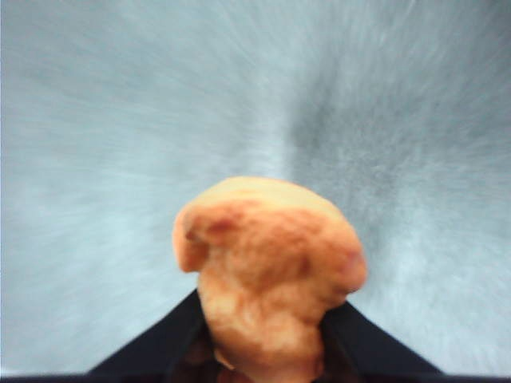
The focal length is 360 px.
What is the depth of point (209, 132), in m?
0.174
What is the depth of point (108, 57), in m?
0.174
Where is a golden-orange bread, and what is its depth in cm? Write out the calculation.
Position in the image: (267, 264)
Edges: (202, 308), (360, 243)
Span in pixels = sqrt((360 - 202)**2 + (308 - 243)**2) = 171 px
Actual span ~ 4.0 cm
Depth = focal length * actual span / span in pixels = 360 * 4.0 / 171 = 8.4 cm
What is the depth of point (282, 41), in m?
0.159
